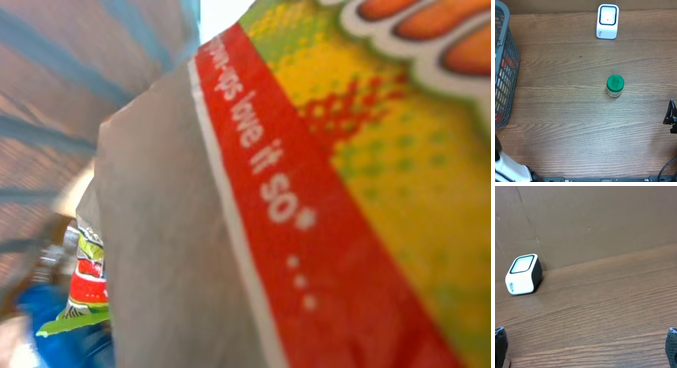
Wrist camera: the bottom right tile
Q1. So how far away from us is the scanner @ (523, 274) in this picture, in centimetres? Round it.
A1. 49 centimetres

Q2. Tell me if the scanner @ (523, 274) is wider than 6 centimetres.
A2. Yes

